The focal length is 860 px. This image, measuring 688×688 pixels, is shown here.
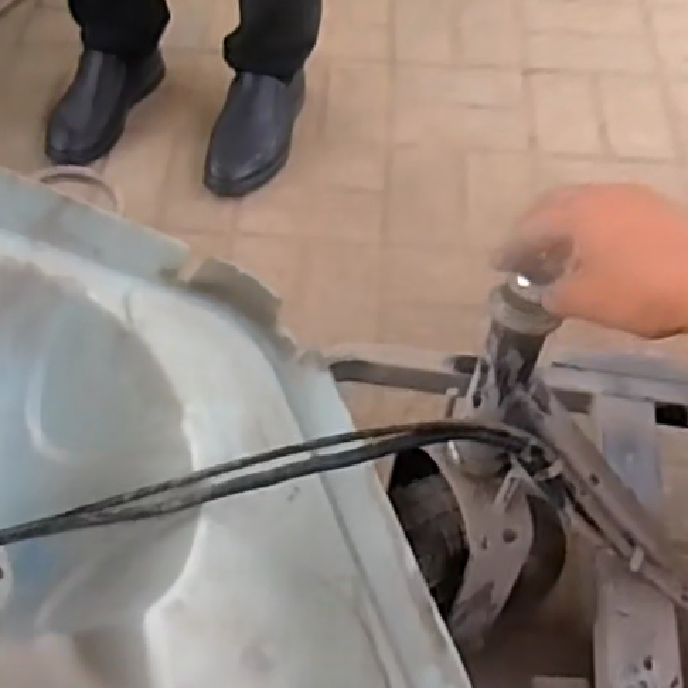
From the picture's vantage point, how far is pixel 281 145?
118.3 cm

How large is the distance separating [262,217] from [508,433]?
2.126 ft

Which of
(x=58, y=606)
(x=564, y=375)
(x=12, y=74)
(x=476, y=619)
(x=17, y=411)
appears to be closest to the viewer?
(x=58, y=606)

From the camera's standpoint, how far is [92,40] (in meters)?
1.181

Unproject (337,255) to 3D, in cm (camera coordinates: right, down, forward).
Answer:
(-1.3, -10.7, 110.1)

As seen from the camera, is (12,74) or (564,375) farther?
(12,74)

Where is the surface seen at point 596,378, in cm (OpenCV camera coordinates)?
(22.0, 3.4, 79.4)

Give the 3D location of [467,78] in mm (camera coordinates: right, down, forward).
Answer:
(176, -390, 1368)

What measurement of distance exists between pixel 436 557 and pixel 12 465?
318 millimetres

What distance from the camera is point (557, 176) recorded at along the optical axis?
122.7cm

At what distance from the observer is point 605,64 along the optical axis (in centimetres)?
139.0

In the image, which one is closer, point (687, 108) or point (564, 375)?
point (564, 375)

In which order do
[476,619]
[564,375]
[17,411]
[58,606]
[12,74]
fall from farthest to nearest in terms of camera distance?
[12,74], [564,375], [476,619], [17,411], [58,606]

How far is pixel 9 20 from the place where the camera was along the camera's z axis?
1379 mm

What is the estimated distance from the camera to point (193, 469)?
545 mm

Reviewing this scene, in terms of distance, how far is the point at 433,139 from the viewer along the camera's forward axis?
1.263 meters

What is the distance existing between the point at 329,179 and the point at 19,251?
66.0 cm

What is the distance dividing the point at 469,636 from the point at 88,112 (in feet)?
2.857

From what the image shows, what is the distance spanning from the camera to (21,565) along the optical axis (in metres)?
0.582

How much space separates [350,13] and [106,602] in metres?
1.182

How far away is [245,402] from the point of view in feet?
2.041

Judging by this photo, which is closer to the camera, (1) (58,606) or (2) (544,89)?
(1) (58,606)

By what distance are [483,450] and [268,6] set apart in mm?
705
